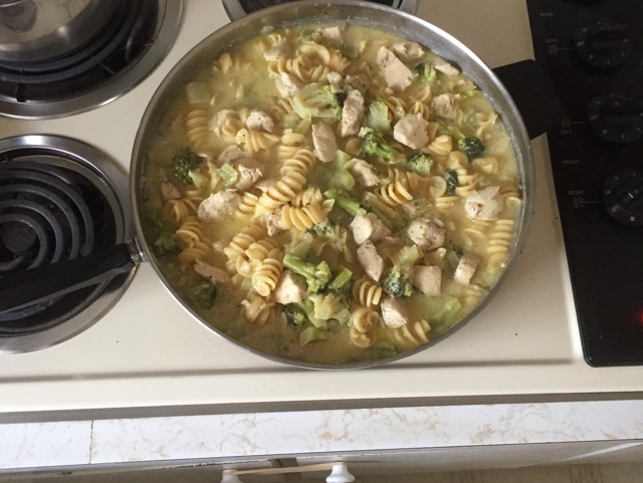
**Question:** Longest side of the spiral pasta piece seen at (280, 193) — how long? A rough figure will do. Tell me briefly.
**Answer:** My estimate is 5cm.

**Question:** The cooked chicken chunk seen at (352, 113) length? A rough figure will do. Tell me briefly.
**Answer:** Somewhere around 4cm.

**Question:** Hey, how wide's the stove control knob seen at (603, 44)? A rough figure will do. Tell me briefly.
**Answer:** roughly 5cm

